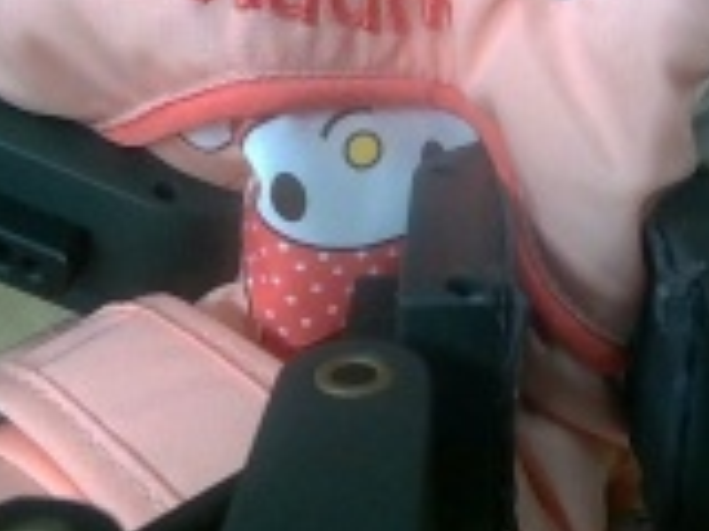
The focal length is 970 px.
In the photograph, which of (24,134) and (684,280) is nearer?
(684,280)

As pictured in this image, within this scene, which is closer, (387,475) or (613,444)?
(387,475)

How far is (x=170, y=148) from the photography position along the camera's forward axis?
109 millimetres

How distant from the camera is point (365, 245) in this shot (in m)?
0.098

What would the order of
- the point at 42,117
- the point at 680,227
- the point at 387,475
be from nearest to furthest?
1. the point at 387,475
2. the point at 680,227
3. the point at 42,117

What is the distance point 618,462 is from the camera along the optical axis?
96 mm

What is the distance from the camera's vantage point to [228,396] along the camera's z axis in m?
0.091

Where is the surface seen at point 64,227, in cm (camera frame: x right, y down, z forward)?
(-2.9, -0.4, 10.3)

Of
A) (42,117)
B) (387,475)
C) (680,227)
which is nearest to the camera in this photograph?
(387,475)

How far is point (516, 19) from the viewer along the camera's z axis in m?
0.089

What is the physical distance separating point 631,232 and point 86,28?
0.057m

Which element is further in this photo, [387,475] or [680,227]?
[680,227]

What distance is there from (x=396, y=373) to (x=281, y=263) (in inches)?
1.25

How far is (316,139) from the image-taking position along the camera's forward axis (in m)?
0.098

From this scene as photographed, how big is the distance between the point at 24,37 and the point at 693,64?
66 mm

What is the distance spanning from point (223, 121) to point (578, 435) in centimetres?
4.9

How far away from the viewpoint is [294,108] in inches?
3.85

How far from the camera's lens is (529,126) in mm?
91

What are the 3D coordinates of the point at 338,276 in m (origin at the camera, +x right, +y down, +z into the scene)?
(-0.001, 0.001, 0.099)

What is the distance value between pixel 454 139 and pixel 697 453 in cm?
3.8

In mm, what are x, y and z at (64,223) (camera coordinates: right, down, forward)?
(-29, -5, 103)

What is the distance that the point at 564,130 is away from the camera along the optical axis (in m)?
0.089

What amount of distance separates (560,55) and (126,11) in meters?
0.042
